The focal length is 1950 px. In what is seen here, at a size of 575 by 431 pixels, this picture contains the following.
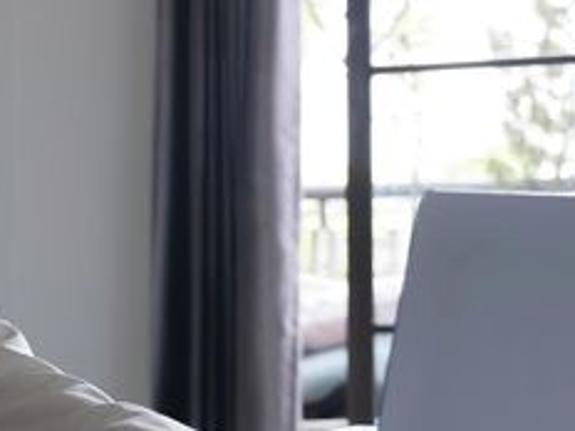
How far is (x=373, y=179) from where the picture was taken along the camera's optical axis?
4.35 m

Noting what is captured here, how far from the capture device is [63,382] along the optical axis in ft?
6.03

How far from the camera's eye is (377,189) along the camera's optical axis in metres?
4.36

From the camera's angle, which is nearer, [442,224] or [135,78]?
[442,224]

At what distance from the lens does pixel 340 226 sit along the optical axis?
442cm

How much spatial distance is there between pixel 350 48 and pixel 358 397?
0.77 metres

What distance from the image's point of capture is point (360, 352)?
14.1 ft

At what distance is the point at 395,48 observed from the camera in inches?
171

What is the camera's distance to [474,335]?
116cm

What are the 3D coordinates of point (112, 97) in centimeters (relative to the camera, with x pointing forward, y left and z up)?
(439, 39, 27)

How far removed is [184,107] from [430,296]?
315 cm

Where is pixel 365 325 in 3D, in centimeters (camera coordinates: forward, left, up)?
(433, -17, -24)

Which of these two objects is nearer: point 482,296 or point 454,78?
point 482,296

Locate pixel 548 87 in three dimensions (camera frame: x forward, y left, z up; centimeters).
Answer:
(421, -56, 27)

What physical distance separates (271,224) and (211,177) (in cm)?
17

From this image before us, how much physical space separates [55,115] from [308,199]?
0.61 m

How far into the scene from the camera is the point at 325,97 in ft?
14.6

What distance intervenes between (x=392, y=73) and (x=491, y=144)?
0.28 meters

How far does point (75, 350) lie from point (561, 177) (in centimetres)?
115

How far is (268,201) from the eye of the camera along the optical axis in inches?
163
